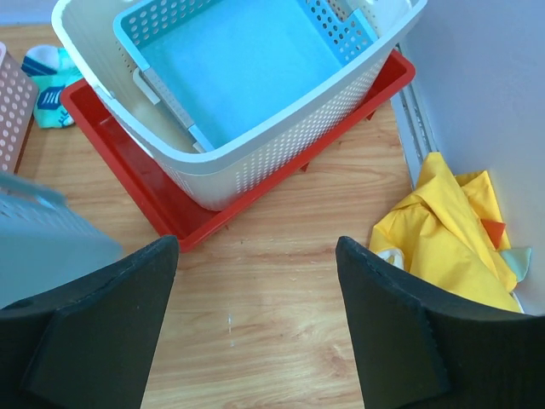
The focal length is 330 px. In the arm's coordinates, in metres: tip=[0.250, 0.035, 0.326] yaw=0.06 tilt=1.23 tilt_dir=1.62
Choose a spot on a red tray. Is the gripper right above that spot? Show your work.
Red tray: pixel (169, 209)
Where the gripper would land: (254, 300)
Gap right in the image ≈ -0.128 m
Gap up in the image ≈ 0.128 m
Image right, in the arm's axes = (cos(yaw), sin(yaw)) = (cos(0.06), sin(0.06)) = (0.998, 0.060)
Image up, in the arm's axes = (-sin(yaw), cos(yaw)) = (-0.060, 0.998)
Move = gap right · image right + gap up · image up = -0.128 · (0.998, 0.060) + 0.128 · (-0.060, 0.998) = (-0.135, 0.120) m
New position = tip + move = (0.250, 0.035) + (-0.135, 0.120) = (0.115, 0.155) m
Length of the move = √((-0.135)² + 0.120²) = 0.181 m
Lined up (within 0.02 m)? 0.181 ≥ 0.02, so no
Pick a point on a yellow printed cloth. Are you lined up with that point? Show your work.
Yellow printed cloth: pixel (438, 233)
Where the gripper would land: (254, 300)
Gap right in the image ≈ 0.227 m
Gap up in the image ≈ 0.076 m
Image right, in the arm's axes = (cos(yaw), sin(yaw)) = (cos(0.06), sin(0.06)) = (0.998, 0.060)
Image up, in the arm's axes = (-sin(yaw), cos(yaw)) = (-0.060, 0.998)
Move = gap right · image right + gap up · image up = 0.227 · (0.998, 0.060) + 0.076 · (-0.060, 0.998) = (0.222, 0.089) m
New position = tip + move = (0.250, 0.035) + (0.222, 0.089) = (0.472, 0.124) m
Length of the move = √(0.222² + 0.089²) = 0.239 m
Lined up (within 0.02 m)? 0.239 ≥ 0.02, so no
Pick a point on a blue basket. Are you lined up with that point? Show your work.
Blue basket: pixel (227, 63)
Where the gripper would land: (254, 300)
Gap right in the image ≈ -0.046 m
Gap up in the image ≈ 0.328 m
Image right, in the arm's axes = (cos(yaw), sin(yaw)) = (cos(0.06), sin(0.06)) = (0.998, 0.060)
Image up, in the arm's axes = (-sin(yaw), cos(yaw)) = (-0.060, 0.998)
Move = gap right · image right + gap up · image up = -0.046 · (0.998, 0.060) + 0.328 · (-0.060, 0.998) = (-0.066, 0.325) m
New position = tip + move = (0.250, 0.035) + (-0.066, 0.325) = (0.184, 0.360) m
Length of the move = √((-0.066)² + 0.325²) = 0.332 m
Lined up (within 0.02 m)? 0.332 ≥ 0.02, so no
